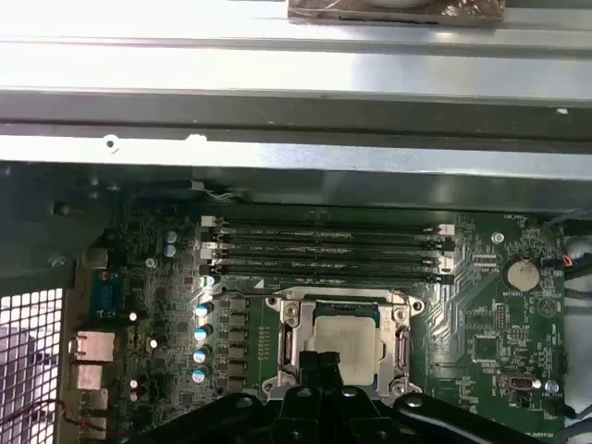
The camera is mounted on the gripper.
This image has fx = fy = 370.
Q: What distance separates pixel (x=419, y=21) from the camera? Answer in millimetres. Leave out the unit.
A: 272
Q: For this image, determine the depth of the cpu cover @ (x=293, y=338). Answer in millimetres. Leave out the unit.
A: 232
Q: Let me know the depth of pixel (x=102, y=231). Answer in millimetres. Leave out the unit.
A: 196
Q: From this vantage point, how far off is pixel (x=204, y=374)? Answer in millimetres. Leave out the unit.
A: 233
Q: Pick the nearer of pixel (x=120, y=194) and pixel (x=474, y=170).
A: pixel (x=474, y=170)
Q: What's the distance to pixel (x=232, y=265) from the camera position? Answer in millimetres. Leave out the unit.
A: 240
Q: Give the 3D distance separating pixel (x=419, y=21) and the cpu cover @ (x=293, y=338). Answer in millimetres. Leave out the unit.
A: 246
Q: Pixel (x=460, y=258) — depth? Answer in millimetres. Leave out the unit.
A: 240
